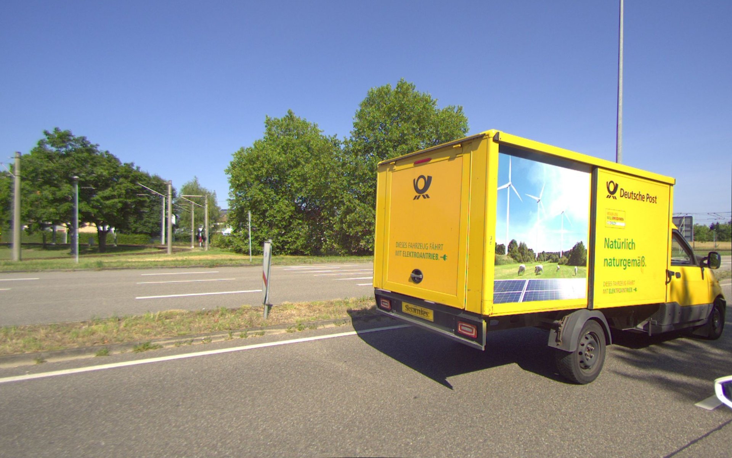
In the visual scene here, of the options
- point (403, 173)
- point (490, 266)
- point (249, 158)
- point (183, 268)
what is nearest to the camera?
point (403, 173)

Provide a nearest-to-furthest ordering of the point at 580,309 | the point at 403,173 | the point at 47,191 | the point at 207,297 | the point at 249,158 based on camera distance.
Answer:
the point at 403,173
the point at 580,309
the point at 207,297
the point at 47,191
the point at 249,158

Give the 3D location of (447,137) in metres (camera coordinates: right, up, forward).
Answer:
(0.60, 0.69, 2.88)

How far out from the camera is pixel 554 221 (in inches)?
137

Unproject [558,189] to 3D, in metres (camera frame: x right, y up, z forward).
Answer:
(1.78, 0.38, 3.52)

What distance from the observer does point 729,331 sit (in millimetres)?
5949

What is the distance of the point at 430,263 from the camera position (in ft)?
9.24

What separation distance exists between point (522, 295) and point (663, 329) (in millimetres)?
3290

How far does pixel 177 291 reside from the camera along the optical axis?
31.3 feet

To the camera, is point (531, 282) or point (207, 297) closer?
point (531, 282)

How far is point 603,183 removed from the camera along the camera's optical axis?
12.8 feet

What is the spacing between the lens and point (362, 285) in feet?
8.62

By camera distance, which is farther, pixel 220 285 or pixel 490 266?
pixel 220 285

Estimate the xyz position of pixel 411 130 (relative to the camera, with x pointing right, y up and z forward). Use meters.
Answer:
(0.31, 0.70, 2.70)

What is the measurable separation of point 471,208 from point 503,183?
0.43 meters

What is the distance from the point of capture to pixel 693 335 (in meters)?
5.62

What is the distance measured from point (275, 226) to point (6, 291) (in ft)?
109

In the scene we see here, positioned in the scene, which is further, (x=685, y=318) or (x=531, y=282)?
(x=685, y=318)

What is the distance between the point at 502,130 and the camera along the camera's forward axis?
3.00 meters

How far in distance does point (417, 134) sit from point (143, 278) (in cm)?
1280

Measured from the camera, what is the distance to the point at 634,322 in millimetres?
4467

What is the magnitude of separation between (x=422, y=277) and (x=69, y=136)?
46909mm

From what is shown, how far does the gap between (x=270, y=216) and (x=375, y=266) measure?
41.7m
